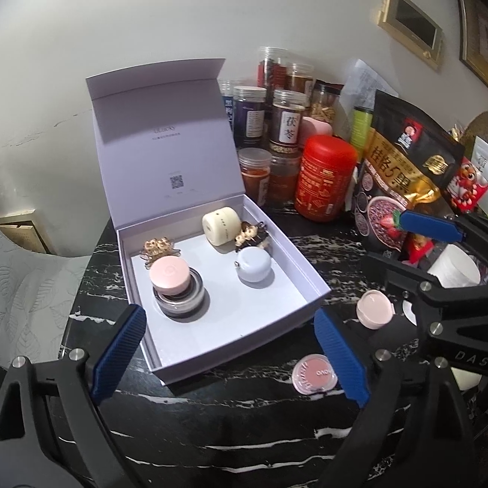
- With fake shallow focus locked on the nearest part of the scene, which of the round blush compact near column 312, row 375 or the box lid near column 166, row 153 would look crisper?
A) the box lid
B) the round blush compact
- B
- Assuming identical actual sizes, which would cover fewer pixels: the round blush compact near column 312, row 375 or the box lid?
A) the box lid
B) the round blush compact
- A
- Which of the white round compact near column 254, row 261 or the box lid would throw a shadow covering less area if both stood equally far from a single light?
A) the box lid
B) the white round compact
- B
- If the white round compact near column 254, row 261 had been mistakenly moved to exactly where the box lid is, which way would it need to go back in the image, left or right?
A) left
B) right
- B
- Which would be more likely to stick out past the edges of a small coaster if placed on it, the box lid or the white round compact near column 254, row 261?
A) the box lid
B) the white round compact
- A
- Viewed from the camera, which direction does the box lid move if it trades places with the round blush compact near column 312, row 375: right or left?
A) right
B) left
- A
